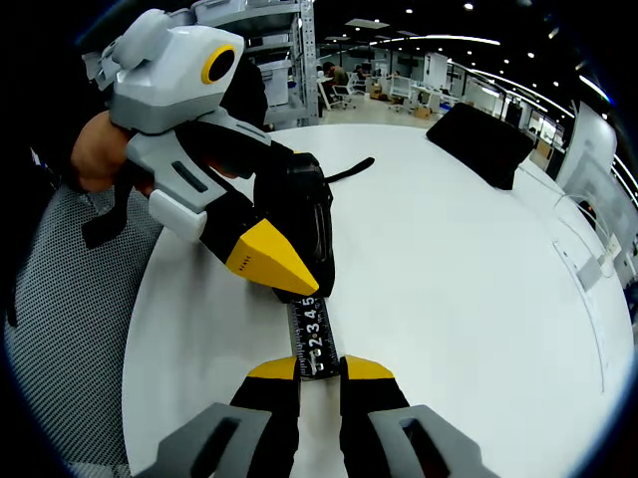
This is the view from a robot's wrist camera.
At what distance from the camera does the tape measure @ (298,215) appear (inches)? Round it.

approximately 4 in

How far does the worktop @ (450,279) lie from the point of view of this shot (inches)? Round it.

approximately 6 in

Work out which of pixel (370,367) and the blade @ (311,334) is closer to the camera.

pixel (370,367)

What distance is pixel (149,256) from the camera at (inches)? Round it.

approximately 8 in

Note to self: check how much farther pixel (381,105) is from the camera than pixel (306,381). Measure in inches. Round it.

approximately 122 in

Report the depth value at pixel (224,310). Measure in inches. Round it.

approximately 6 in

